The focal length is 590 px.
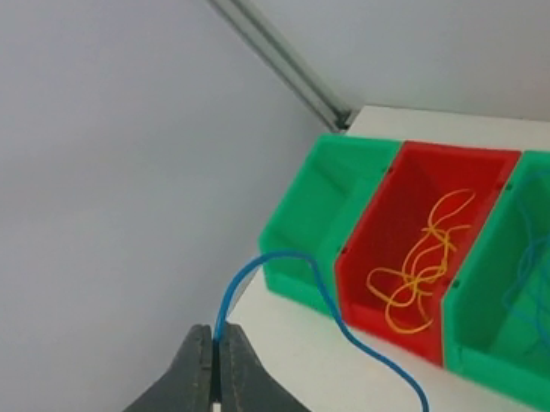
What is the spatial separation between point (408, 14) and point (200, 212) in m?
0.343

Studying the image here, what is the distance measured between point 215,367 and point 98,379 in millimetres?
680

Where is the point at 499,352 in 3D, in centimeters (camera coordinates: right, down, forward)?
(17.9, 11.8, 48.0)

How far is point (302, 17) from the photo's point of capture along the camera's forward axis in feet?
2.223

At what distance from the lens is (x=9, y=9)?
0.580 meters

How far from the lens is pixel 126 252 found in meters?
0.712

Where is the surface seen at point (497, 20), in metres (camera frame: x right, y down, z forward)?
(0.179, -0.149, 0.511)

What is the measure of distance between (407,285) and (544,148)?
7.05 inches

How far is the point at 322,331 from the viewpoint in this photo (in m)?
0.616

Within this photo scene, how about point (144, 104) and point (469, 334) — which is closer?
point (469, 334)

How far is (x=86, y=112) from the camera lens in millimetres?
646

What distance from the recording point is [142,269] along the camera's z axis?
0.729 metres

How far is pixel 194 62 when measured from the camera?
0.710 m

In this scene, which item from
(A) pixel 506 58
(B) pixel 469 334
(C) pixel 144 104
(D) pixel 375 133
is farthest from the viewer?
(D) pixel 375 133

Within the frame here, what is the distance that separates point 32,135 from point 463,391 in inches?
19.27

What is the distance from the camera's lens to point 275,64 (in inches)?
30.12

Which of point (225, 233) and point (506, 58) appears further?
point (225, 233)

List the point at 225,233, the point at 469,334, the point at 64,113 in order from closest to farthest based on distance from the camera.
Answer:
the point at 469,334
the point at 64,113
the point at 225,233

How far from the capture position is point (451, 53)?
22.98 inches

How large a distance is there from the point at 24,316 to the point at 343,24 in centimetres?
47.7

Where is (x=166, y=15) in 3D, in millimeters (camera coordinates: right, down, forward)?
(-123, -213, 679)

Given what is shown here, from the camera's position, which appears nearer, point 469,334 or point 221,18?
point 469,334

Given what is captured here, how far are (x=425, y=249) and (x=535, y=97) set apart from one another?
168 millimetres
